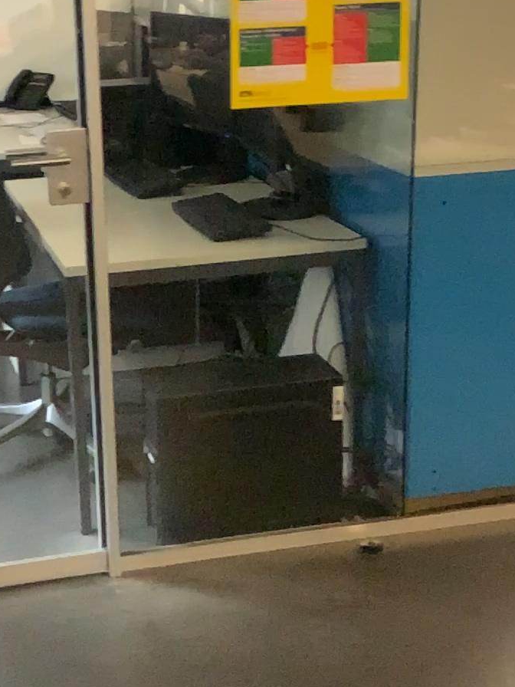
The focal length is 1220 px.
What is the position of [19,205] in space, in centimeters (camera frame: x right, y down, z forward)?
(-63, -36, 316)

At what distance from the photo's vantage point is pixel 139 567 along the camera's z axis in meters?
3.02

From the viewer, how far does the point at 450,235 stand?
3062mm

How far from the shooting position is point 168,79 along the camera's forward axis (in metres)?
2.72

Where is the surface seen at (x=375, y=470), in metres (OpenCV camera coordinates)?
(0.31, 0.33, 3.26)

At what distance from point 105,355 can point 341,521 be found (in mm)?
767

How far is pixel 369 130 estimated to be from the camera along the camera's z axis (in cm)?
310

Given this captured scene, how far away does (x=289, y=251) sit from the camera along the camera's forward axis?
3178 millimetres

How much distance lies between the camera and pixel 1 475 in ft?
11.5

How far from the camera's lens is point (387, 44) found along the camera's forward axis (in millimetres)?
2820

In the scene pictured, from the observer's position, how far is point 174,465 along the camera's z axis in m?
3.04

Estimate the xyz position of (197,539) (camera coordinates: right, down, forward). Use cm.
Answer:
(-15, 49, 312)

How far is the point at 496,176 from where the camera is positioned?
9.97 ft
